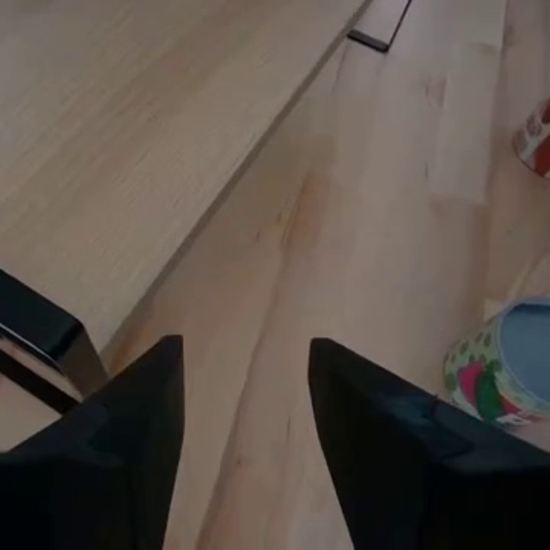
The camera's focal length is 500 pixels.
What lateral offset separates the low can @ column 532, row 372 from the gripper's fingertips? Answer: Right by 15.8 cm
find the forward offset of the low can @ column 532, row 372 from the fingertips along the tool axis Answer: 13.0 cm
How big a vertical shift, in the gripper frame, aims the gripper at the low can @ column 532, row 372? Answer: Down by 7.8 cm
